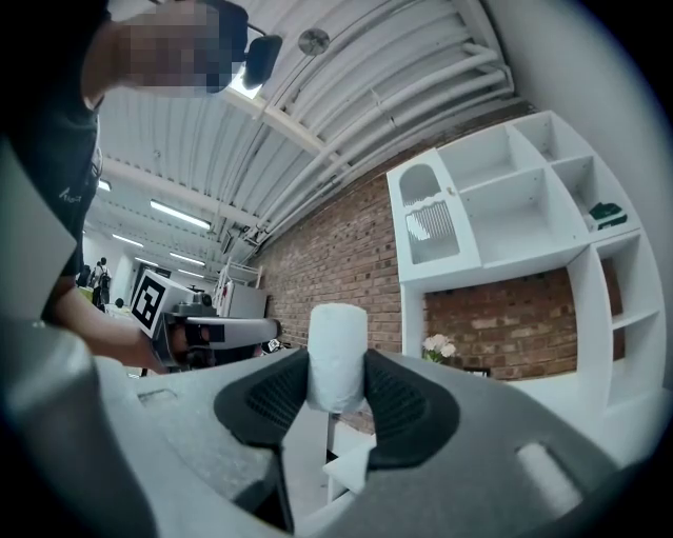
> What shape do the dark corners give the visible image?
A rounded, fisheye-like circle
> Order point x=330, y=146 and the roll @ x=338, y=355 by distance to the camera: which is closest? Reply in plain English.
The roll @ x=338, y=355 is closer.
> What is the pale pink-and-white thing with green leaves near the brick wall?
A bunch of flowers
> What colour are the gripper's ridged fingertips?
Black
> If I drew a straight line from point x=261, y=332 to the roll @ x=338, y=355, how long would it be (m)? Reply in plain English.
I'd say 0.10 m.
